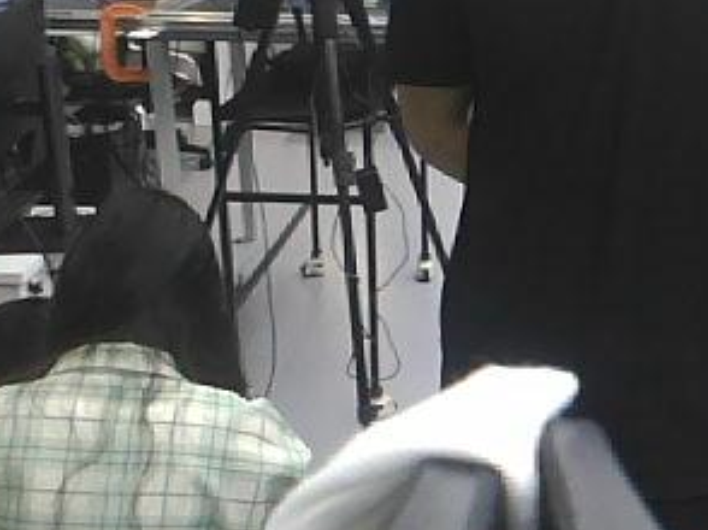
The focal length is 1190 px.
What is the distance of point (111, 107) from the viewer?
10.485ft

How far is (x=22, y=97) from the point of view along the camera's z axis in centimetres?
255.0

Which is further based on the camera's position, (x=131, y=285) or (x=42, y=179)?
(x=42, y=179)

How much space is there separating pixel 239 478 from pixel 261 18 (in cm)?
156.6

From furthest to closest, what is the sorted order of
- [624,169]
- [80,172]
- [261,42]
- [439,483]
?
1. [80,172]
2. [261,42]
3. [624,169]
4. [439,483]

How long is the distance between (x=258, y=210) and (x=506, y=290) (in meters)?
2.53

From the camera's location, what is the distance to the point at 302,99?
2.82m

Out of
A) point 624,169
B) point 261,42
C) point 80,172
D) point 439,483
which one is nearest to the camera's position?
point 439,483

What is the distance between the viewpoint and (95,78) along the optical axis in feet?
10.30

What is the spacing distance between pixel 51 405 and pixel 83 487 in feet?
0.28

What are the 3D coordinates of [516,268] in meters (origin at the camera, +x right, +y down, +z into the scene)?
(0.152, 0.004, 1.113)

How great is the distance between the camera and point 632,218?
1.05 m

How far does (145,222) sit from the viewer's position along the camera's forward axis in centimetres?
123.0

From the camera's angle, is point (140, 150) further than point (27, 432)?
Yes

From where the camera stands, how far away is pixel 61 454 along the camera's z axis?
1157 mm

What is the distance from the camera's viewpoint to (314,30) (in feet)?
8.11

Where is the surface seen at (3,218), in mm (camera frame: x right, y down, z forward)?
(-697, -99, 2517)

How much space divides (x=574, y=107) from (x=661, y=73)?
8.0 cm

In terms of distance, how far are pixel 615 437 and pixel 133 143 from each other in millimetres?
2366

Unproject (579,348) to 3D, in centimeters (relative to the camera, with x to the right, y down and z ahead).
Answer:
(21.2, 7.9, 111.2)

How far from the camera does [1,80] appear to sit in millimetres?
2434

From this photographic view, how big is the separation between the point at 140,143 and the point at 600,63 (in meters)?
2.44

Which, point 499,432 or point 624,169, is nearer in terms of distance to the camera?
point 499,432
